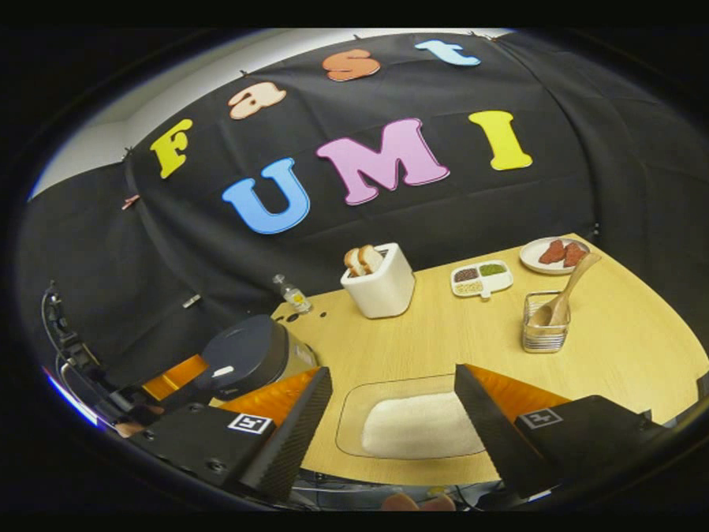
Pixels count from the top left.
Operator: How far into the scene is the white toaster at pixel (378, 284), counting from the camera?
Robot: 0.565 meters
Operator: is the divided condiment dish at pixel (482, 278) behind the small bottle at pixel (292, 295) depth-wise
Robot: no
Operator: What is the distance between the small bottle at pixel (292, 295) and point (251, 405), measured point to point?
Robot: 0.745 meters
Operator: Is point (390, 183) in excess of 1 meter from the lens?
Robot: no
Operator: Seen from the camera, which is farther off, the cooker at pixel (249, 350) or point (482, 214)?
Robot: point (482, 214)
